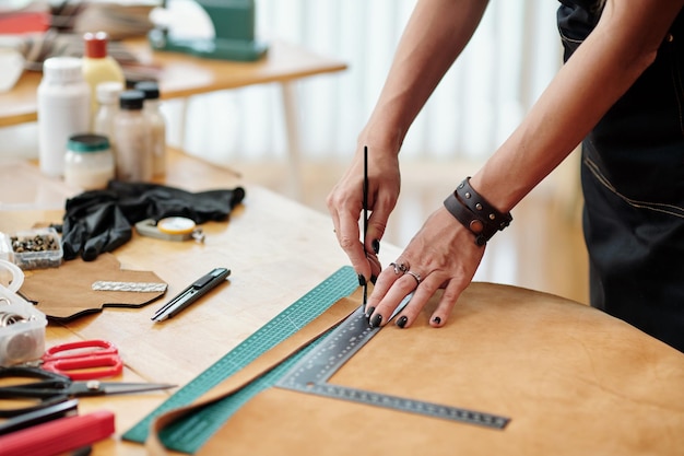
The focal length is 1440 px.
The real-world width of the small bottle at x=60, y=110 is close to 0.06 m.
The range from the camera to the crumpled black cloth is 1.55 m.
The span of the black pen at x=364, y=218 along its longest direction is 0.15 m.
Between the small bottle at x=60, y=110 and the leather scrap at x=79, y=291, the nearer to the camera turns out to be the leather scrap.
